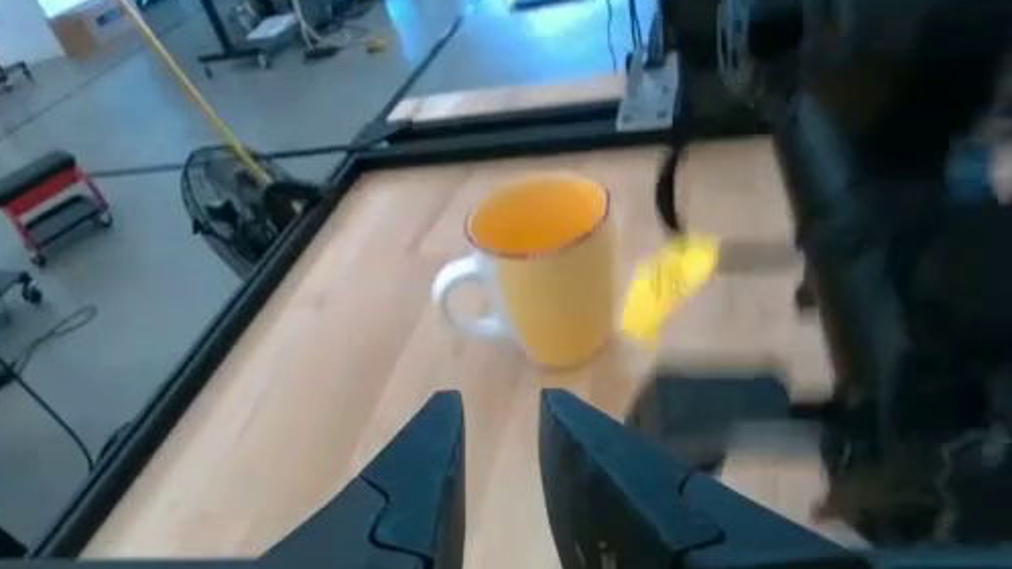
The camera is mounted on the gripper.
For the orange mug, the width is 9.5 centimeters.
